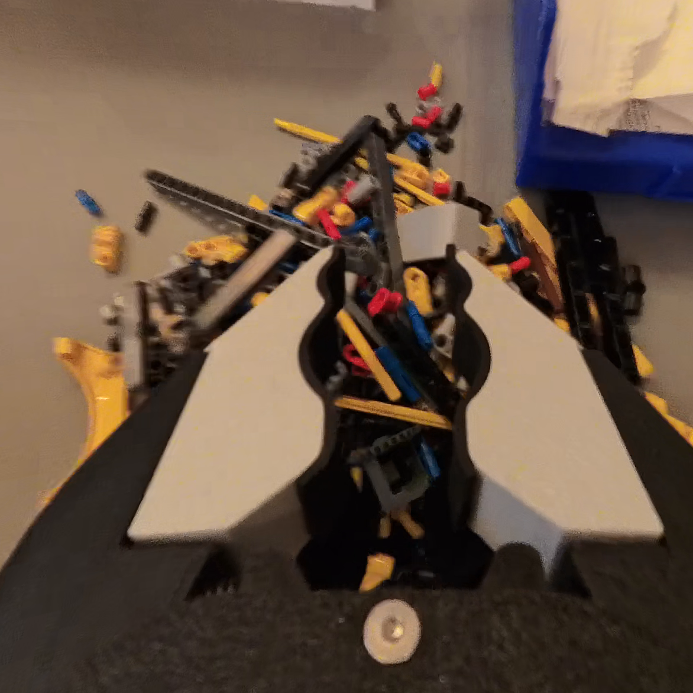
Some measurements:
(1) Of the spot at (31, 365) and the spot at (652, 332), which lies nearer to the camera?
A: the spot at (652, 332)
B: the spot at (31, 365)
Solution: A
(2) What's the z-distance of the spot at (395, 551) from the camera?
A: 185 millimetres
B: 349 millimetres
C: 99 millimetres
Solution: A
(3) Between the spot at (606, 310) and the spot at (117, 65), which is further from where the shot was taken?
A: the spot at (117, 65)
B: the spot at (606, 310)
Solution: A
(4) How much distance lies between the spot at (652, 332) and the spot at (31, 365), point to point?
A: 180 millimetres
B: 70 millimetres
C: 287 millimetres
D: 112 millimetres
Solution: C
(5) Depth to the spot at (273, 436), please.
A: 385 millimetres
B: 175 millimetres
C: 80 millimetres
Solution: C
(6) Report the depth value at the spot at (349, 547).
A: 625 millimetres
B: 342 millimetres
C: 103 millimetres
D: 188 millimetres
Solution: D
